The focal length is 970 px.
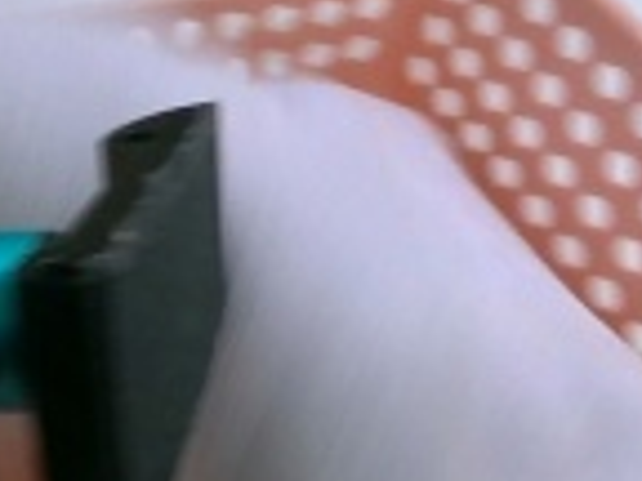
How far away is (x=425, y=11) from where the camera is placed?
28.2cm

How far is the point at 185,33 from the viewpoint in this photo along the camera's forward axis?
0.856 ft

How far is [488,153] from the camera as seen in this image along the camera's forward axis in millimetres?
274

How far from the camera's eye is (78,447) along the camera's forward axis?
0.243 feet

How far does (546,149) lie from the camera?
0.254 meters

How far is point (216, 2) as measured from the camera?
0.260 m
